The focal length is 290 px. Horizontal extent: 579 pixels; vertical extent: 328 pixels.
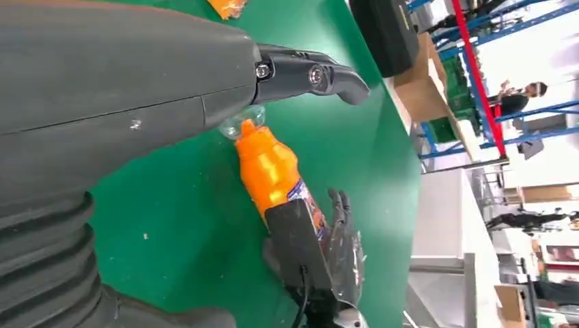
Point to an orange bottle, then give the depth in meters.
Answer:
(270, 167), 0.340 meters

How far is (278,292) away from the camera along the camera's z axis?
0.40 m

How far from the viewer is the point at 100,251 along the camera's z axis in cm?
24.6
